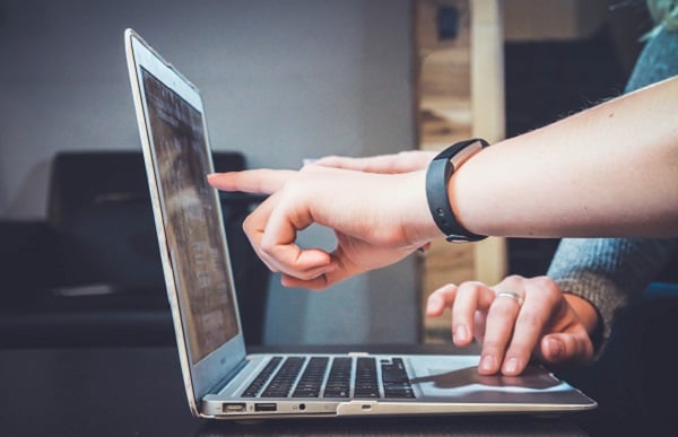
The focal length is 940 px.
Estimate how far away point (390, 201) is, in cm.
50.3
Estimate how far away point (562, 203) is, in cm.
46.1
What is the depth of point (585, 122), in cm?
45.4
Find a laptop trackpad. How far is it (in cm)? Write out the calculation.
Location: (475, 383)
Opposite edges: (415, 374), (570, 387)
Span in the image = √((570 - 415)² + (387 - 374)²) = 156 px
Real span ≈ 8.2 cm
Distance = focal length × real span / span in the image = 940 × 8.2 / 156 = 49.4 cm
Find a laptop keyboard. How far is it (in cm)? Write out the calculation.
Location: (332, 377)
Opposite edges: (255, 377), (407, 377)
Span in the image = 407 - 255 = 152 px
Real span ≈ 8.2 cm
Distance = focal length × real span / span in the image = 940 × 8.2 / 152 = 50.7 cm
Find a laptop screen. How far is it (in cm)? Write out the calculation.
Location: (191, 220)
Opposite edges: (150, 73), (214, 349)
Span in the image = √((214 - 150)² + (349 - 73)²) = 283 px
Real span ≈ 16.0 cm
Distance = focal length × real span / span in the image = 940 × 16.0 / 283 = 53.1 cm
